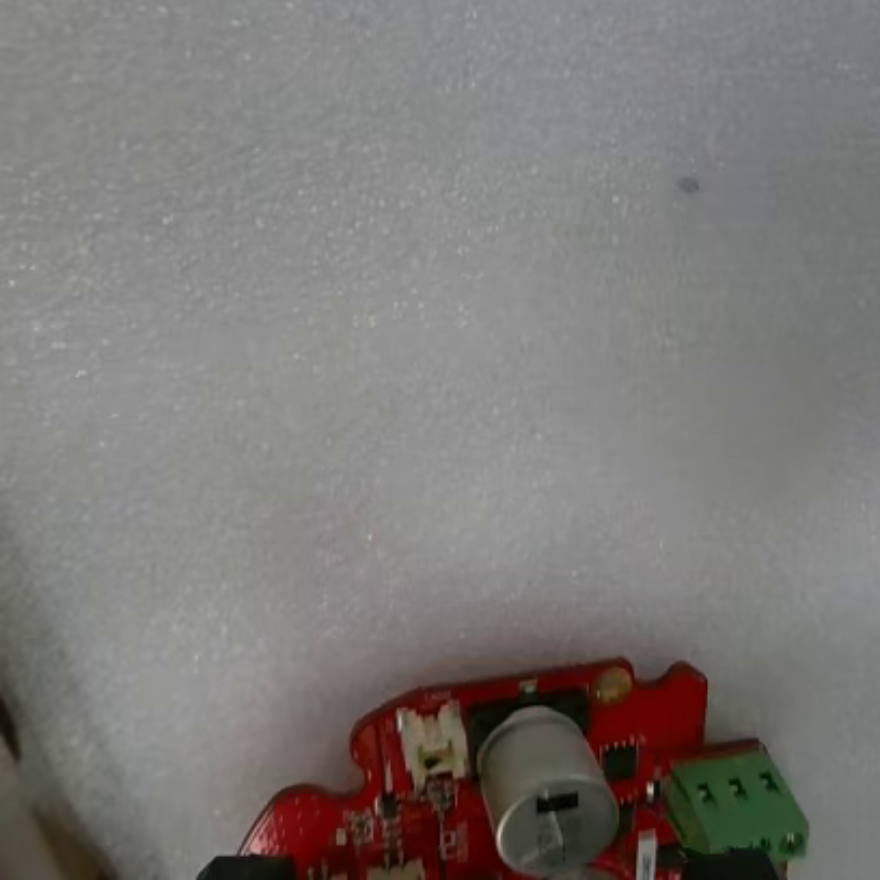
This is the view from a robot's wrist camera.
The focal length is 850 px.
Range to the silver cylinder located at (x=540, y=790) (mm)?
103
